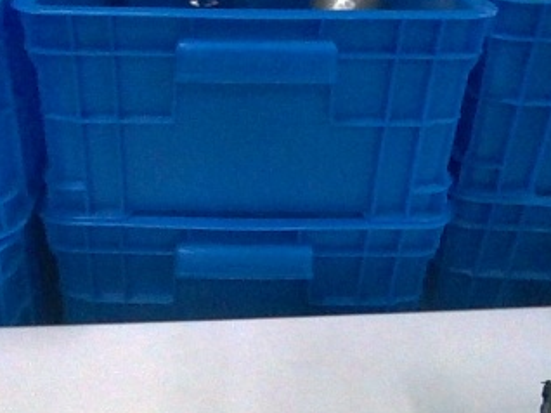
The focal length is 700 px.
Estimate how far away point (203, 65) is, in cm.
44.7
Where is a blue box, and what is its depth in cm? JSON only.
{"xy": [260, 108], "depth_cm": 47.9}
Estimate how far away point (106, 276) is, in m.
0.553
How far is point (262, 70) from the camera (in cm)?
44.8
